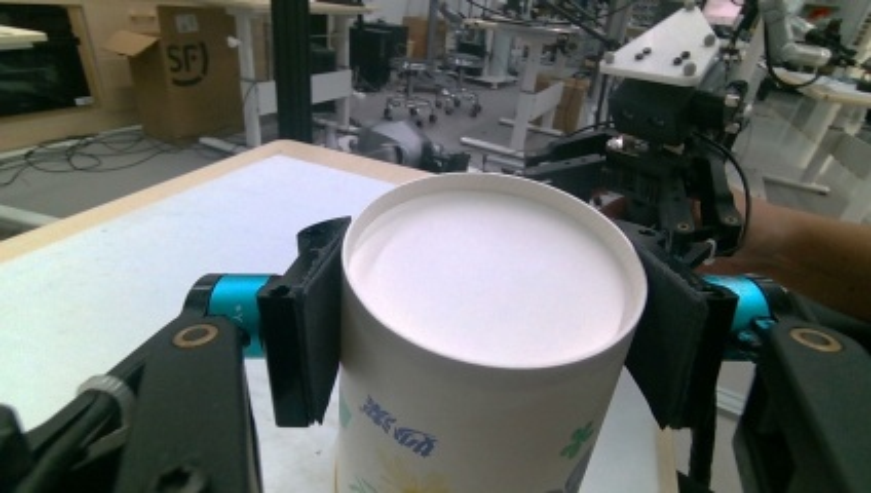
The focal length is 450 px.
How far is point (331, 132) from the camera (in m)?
2.521
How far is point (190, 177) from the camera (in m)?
0.579
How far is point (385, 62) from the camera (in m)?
3.700
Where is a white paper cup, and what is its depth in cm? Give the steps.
Position in the image: (498, 284)
Edges: (344, 333), (631, 333)
Span in the image = 631 - 344 = 287 px
True span ~ 5.0 cm
Depth = focal length * true span / span in the image = 450 * 5.0 / 287 = 7.8 cm
